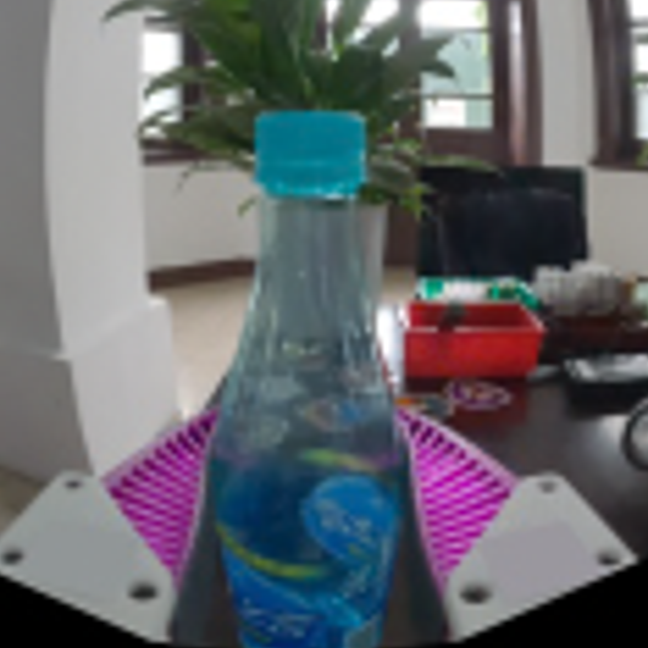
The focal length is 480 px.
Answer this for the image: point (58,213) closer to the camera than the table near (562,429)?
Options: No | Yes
No
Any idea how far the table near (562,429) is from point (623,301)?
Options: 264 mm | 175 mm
264 mm
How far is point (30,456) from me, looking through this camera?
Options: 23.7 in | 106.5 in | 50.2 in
50.2 in
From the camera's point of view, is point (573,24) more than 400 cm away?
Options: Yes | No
No
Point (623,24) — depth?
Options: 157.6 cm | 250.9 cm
250.9 cm
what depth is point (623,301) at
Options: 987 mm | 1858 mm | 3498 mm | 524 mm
524 mm
